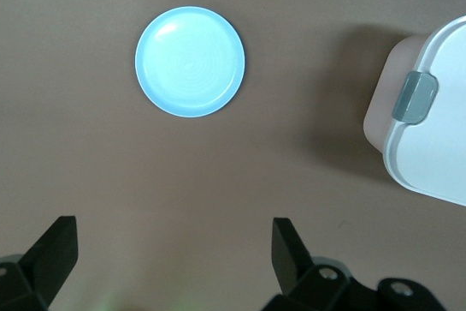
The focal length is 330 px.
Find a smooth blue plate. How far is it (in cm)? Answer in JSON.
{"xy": [190, 62], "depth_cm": 57.2}
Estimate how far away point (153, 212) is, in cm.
64.2
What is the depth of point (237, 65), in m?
0.560
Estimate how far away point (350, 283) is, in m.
0.102
